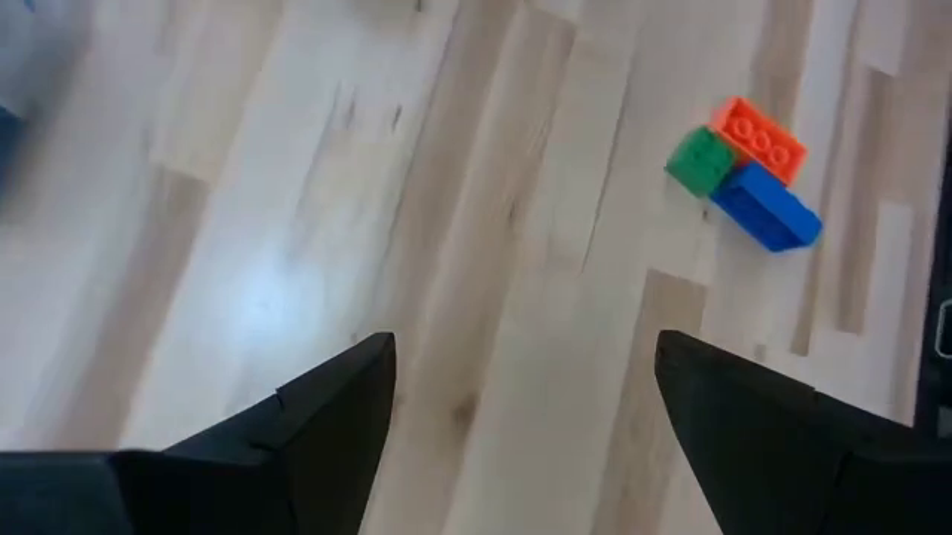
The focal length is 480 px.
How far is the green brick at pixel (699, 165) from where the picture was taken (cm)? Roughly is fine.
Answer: 31 cm
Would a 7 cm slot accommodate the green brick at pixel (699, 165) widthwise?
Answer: yep
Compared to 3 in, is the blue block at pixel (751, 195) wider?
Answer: nope
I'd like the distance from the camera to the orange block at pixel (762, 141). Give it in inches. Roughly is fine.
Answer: 13 in
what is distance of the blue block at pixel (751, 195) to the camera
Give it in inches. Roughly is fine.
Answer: 12 in
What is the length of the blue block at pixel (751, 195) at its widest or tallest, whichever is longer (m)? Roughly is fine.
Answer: 0.07 m
